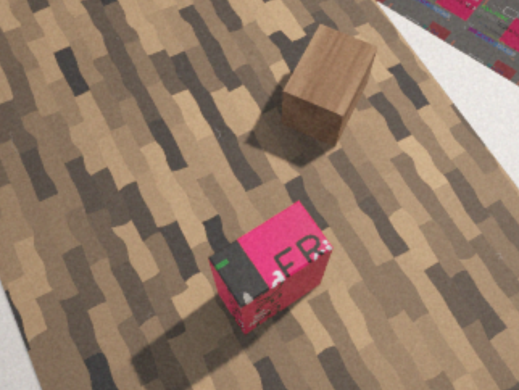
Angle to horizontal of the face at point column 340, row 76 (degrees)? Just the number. 0
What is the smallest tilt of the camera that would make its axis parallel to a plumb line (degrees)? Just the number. 22
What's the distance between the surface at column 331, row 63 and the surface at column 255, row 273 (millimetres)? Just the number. 119
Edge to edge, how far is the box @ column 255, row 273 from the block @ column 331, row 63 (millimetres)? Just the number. 57
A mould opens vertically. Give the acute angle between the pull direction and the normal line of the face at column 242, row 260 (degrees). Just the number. 0
